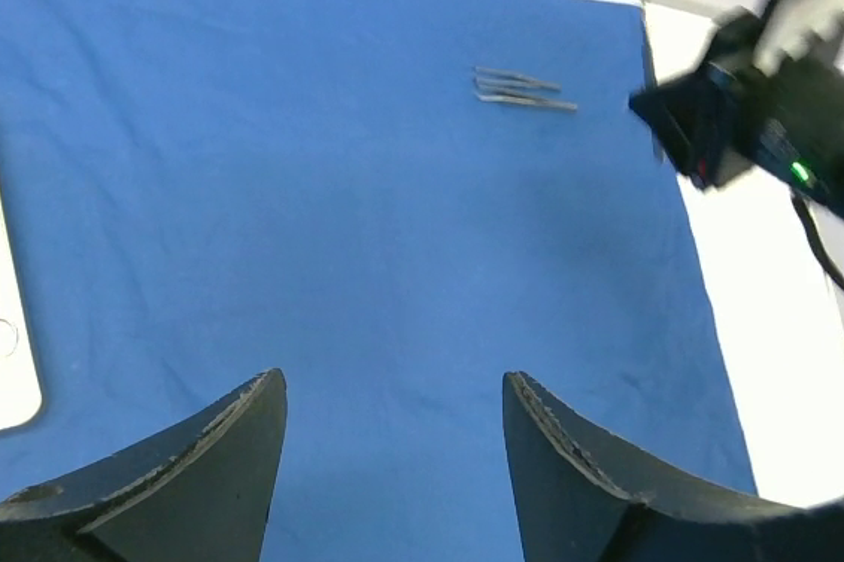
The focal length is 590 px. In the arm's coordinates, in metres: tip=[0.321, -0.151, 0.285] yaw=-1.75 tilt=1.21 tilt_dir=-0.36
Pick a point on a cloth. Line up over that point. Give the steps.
Cloth: at (258, 173)
Going straight down, the gripper lands at: (237, 439)
Offset right in the picture ~ -0.005 m, after correcting for the viewing angle (in raw pixels, the point is right of the landing spot)
Offset up in the picture ~ 0.188 m
Picture right, in the arm's axes = (cos(yaw), sin(yaw)) = (cos(-1.75), sin(-1.75)) = (-0.178, -0.984)
Picture up, in the arm's axes = (-sin(yaw), cos(yaw)) = (0.984, -0.178)
Move = offset right * picture right + offset up * picture up = -0.005 * (-0.178, -0.984) + 0.188 * (0.984, -0.178) = (0.186, -0.029) m
Goal = tip + move = (0.321, -0.151) + (0.186, -0.029) = (0.507, -0.180) m
Distance to move = sqrt(0.186**2 + (-0.029)**2) = 0.188 m
Lined up before the move (within 0.02 m)? 0.188 >= 0.02, so no
